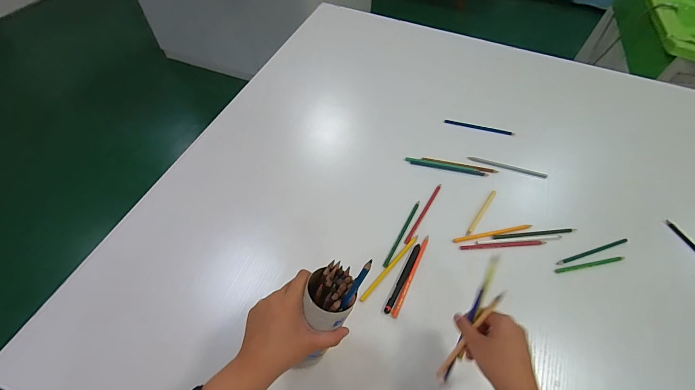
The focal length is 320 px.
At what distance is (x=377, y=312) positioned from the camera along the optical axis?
1.713 feet

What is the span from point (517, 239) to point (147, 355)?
2.365 ft

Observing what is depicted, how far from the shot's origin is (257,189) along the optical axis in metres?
0.738

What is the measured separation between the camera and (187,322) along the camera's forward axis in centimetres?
63.7

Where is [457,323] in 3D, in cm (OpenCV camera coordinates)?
(14.6, 17.0, 42.1)

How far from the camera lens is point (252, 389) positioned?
0.334 m

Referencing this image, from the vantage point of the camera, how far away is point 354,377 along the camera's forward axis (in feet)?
1.544

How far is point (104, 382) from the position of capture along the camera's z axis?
54.1cm

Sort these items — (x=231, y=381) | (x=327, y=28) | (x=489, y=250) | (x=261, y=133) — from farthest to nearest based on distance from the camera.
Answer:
(x=327, y=28) → (x=261, y=133) → (x=489, y=250) → (x=231, y=381)

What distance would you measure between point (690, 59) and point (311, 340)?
6.247ft

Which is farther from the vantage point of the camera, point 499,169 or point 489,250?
point 499,169

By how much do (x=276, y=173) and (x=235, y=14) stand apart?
175.5 centimetres

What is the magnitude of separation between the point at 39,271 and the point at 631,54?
313.8 centimetres

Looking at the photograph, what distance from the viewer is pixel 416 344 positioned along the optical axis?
1.636 feet

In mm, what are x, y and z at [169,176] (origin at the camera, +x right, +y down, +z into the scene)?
(-364, -38, 663)

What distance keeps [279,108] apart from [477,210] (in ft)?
1.738

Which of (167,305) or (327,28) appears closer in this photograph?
(167,305)

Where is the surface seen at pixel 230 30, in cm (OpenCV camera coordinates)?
(-76.4, -108.2, 213.0)

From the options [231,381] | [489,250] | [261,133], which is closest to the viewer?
[231,381]

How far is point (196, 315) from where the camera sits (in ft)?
2.122

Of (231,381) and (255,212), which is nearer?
(231,381)

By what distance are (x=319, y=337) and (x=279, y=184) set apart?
1.451ft

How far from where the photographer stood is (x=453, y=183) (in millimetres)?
671
